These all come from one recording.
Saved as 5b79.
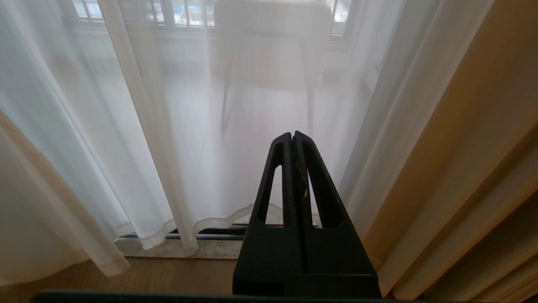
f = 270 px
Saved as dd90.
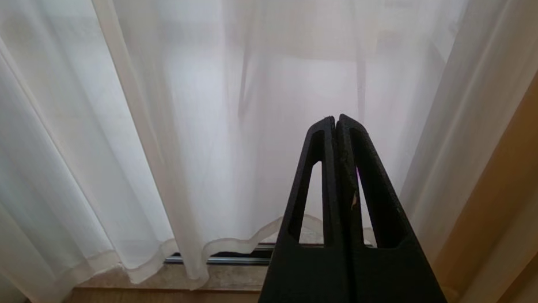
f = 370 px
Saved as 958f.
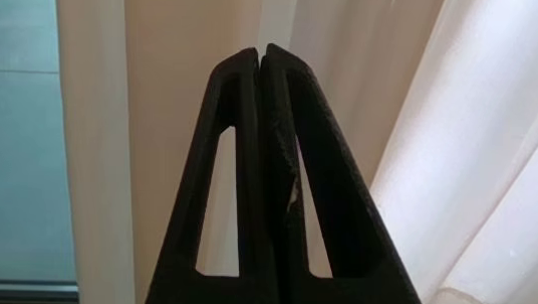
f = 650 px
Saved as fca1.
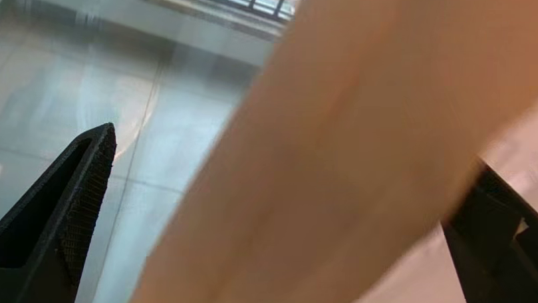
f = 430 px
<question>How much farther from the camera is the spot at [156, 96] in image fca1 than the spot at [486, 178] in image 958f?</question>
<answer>984 millimeters</answer>
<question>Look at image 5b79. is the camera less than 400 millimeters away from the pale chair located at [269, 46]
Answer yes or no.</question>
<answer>no</answer>
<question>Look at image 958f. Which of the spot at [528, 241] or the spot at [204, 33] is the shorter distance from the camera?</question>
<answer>the spot at [204, 33]</answer>
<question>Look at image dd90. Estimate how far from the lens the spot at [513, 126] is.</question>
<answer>559 millimeters</answer>
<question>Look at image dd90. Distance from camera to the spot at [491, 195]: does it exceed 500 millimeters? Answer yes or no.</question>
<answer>yes</answer>
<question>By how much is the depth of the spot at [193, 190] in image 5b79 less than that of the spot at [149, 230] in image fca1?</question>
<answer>516 millimeters</answer>
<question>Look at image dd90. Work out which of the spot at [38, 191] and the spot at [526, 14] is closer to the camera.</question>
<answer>the spot at [526, 14]</answer>
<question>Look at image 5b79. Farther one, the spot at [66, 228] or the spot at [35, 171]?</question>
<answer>the spot at [66, 228]</answer>
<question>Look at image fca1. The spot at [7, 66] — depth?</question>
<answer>1554 millimeters</answer>
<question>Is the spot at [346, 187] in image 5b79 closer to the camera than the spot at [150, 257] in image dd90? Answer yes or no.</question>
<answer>yes</answer>
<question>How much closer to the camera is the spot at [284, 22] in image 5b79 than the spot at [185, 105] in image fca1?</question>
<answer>1220 millimeters</answer>
